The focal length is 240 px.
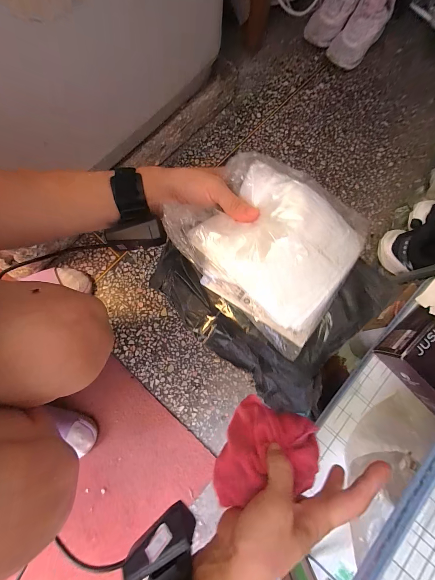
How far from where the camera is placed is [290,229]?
247 millimetres

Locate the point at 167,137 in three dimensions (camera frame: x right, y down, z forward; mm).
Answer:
(-129, -392, 623)

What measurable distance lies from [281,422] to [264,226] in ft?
0.740

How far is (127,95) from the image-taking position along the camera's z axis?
502 millimetres

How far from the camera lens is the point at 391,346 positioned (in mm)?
358

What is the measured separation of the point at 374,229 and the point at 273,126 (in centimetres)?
42.0

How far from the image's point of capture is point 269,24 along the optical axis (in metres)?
0.756

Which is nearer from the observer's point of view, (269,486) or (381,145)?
(269,486)

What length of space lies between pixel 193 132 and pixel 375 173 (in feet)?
1.760

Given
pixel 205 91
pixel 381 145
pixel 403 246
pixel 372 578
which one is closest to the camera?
pixel 372 578

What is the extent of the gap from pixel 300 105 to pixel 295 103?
0.047ft

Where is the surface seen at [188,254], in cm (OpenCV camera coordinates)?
(-3.1, -3.8, 26.3)

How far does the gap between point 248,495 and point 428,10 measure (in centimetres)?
129.0

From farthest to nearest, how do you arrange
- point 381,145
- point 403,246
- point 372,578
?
1. point 381,145
2. point 403,246
3. point 372,578

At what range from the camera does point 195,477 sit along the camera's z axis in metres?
0.561

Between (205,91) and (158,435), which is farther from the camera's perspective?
(205,91)

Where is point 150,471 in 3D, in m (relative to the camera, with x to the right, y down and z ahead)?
(-0.153, 0.415, 0.554)

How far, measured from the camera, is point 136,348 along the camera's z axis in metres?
0.598

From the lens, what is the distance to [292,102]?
2.423ft

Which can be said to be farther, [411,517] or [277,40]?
[277,40]

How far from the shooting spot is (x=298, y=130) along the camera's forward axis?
0.720 metres

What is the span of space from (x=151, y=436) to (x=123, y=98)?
74.4cm

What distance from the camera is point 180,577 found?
0.695ft
